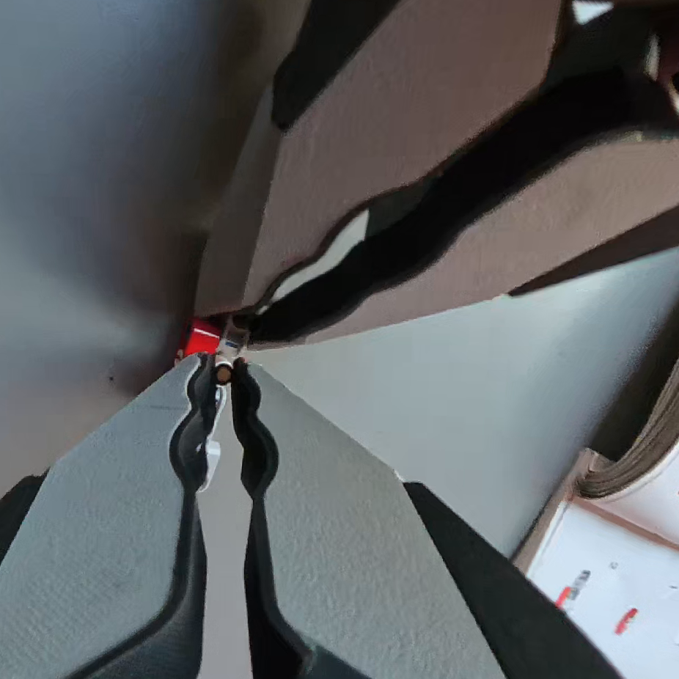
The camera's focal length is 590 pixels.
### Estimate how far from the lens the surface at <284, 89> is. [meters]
0.099

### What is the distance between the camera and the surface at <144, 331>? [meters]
0.151

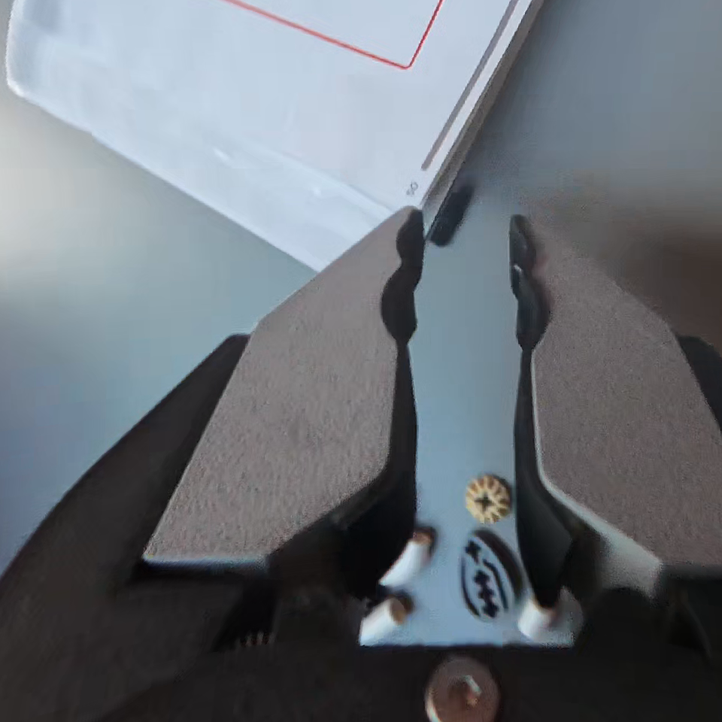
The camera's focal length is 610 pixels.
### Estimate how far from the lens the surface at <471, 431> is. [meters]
0.177

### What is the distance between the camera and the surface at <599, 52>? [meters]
0.149

